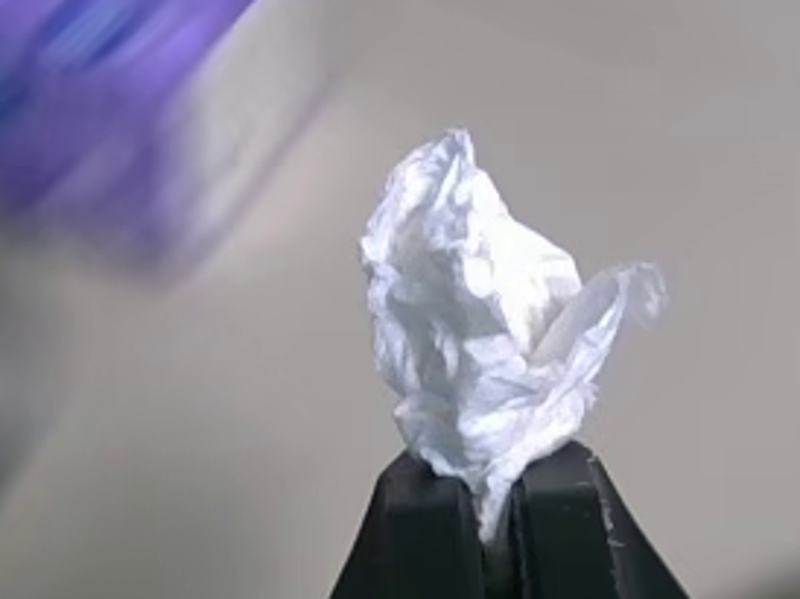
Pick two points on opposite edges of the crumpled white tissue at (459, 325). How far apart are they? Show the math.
Physical size: about 2.8 cm
Opposite edges: (362, 256), (583, 414)
Size in the image = sqrt((583 - 362)^2 + (414 - 256)^2) = 272 px
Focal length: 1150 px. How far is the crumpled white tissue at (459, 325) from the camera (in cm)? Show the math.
Distance from the camera = focal length * physical size / size in the image = 1150 * 2.8 / 272 = 11.8 cm
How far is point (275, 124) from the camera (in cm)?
35.2
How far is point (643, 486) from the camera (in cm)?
28.9
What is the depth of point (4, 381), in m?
0.298
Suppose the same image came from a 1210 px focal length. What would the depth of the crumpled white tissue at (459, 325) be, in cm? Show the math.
Distance from the camera = focal length * physical size / size in the image = 1210 * 2.8 / 272 = 12.5 cm
